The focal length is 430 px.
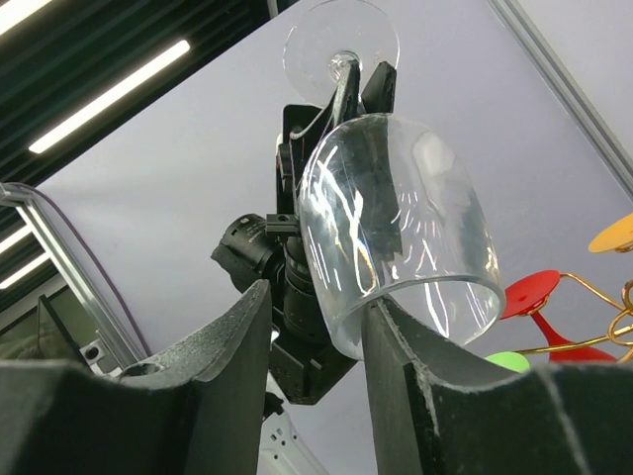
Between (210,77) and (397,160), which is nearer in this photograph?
(397,160)

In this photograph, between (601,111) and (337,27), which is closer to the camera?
(337,27)

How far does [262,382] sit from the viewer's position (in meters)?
0.12

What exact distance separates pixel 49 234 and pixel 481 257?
2.972 feet

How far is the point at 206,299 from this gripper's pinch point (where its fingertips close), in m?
0.75

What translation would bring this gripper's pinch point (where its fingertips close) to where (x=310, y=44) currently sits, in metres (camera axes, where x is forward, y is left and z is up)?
(0.093, 0.003, 0.127)

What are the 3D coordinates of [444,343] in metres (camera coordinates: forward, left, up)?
(0.089, -0.027, -0.022)

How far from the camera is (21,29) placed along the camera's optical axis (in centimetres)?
187.8

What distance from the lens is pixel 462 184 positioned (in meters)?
0.15

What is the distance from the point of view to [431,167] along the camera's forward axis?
15.1cm

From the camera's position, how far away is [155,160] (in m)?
0.86

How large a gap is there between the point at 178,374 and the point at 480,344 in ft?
2.88

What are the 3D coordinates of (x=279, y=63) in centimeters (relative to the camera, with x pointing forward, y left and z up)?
(86.0, 7.4, 34.9)

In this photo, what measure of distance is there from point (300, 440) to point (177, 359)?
54.0 centimetres

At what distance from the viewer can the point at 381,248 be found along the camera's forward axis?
0.13 meters

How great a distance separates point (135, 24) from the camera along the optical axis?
2280 millimetres

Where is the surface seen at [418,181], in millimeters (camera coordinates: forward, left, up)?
(145, -35, 19)

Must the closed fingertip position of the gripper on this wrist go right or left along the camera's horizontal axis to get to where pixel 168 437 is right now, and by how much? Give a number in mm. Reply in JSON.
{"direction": "left", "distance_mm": 19}

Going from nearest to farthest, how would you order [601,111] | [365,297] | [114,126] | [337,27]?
1. [365,297]
2. [337,27]
3. [601,111]
4. [114,126]

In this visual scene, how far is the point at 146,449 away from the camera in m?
0.05

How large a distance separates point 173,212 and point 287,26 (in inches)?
17.27

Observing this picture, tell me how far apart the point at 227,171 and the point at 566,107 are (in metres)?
0.69

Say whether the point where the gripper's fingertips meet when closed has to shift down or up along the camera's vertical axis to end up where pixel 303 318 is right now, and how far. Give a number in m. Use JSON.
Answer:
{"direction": "down", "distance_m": 0.042}

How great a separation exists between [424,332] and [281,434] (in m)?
0.51

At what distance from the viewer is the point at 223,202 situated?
858 mm

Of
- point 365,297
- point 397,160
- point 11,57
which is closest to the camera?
point 365,297
